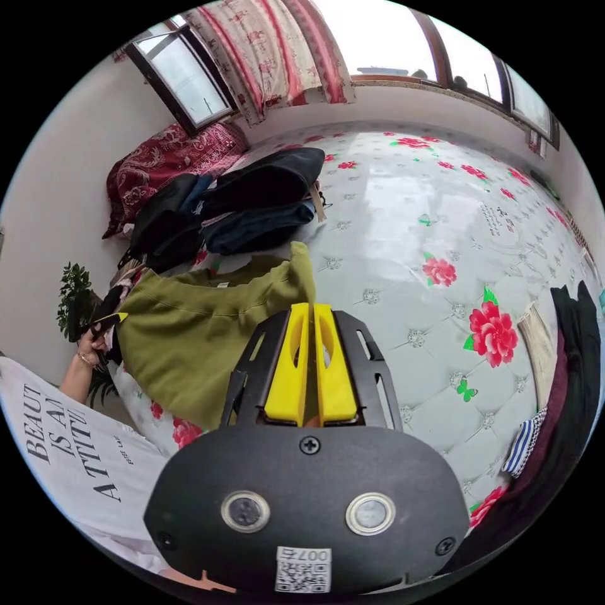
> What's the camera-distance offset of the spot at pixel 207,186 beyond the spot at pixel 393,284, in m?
0.185 m.
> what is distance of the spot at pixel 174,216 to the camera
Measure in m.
0.453 m.
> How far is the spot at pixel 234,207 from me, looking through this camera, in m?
0.412 m.
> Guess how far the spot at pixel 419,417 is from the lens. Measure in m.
0.240 m.
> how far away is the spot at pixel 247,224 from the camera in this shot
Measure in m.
0.436 m.
